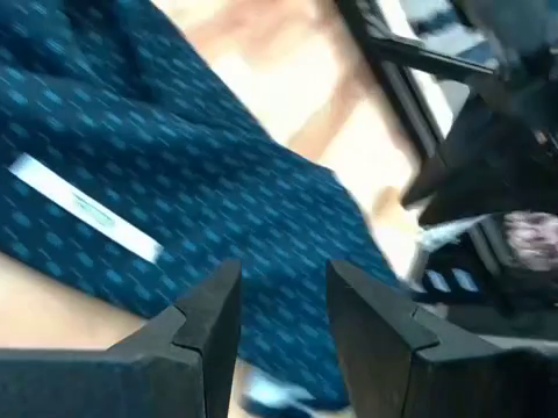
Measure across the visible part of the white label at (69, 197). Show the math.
Real span ≈ 9.1 cm
Opposite edges: (16, 161), (157, 257)
Span in the image = √((157 − 16)² + (257 − 161)²) = 171 px
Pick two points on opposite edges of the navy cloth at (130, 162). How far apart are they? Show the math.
Real span ≈ 17.4 cm
Opposite edges: (73, 286), (186, 42)
Span in the image = √((186 − 73)² + (286 − 42)²) = 269 px
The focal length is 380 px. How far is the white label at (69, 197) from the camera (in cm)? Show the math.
Distance = focal length × real span / span in the image = 380 × 9.1 / 171 = 20.2 cm
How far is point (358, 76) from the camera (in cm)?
45.9
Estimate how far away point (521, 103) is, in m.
0.17
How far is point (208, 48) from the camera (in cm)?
30.6
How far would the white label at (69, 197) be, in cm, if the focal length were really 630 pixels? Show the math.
Distance = focal length × real span / span in the image = 630 × 9.1 / 171 = 33.5 cm
